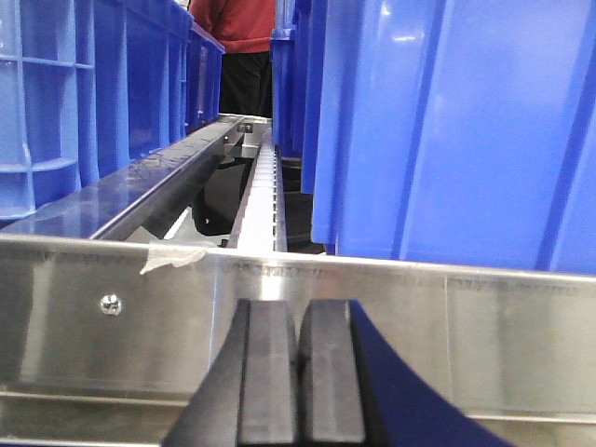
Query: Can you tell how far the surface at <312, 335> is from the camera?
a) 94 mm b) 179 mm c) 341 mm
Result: a) 94 mm
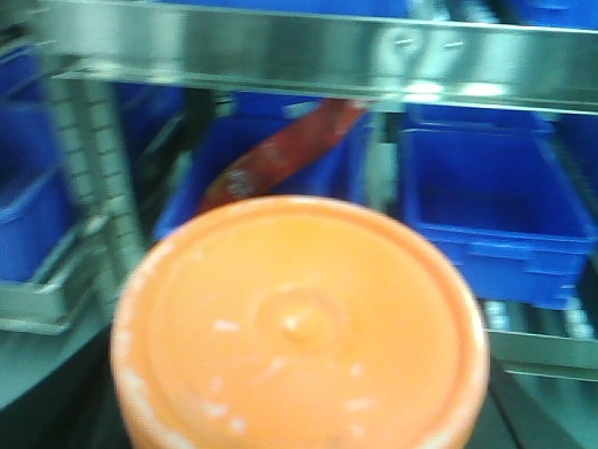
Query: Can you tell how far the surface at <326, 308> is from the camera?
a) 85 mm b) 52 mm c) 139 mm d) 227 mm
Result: a) 85 mm
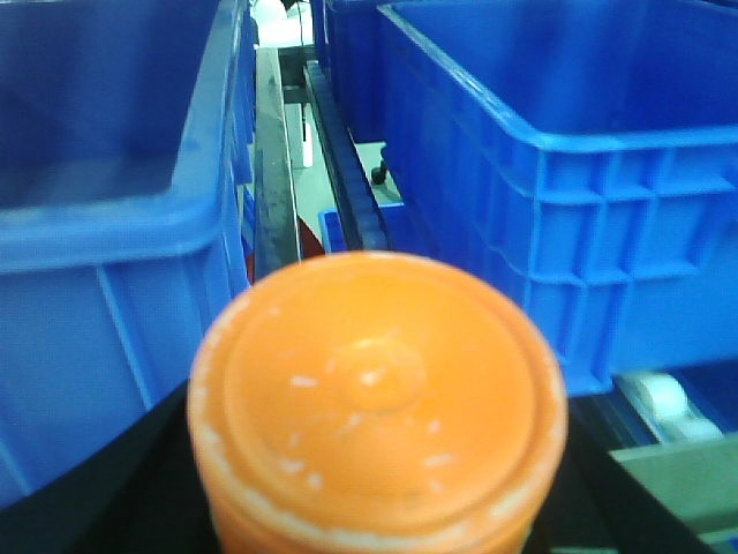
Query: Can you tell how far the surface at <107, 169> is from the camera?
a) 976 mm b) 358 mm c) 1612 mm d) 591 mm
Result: d) 591 mm
